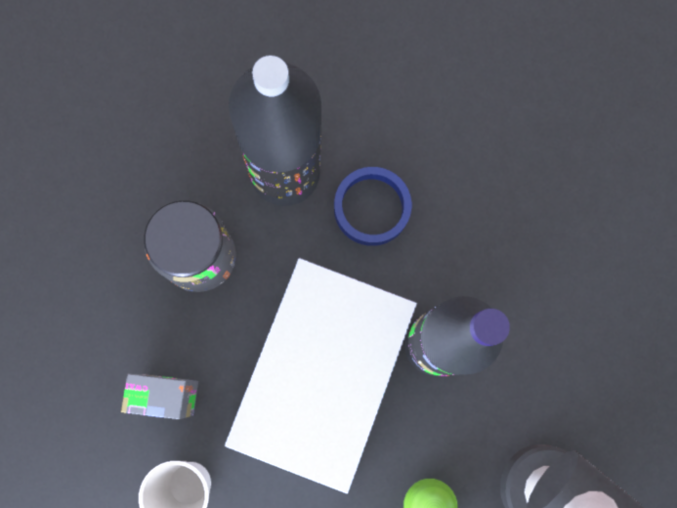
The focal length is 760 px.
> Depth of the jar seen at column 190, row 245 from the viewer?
81.5 cm
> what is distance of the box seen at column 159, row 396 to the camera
81.5 cm
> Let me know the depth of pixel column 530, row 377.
92.3 cm
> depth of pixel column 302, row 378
85.1 cm
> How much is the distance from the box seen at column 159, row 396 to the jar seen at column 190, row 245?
16.3 cm
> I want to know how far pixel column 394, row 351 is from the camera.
85.9 cm
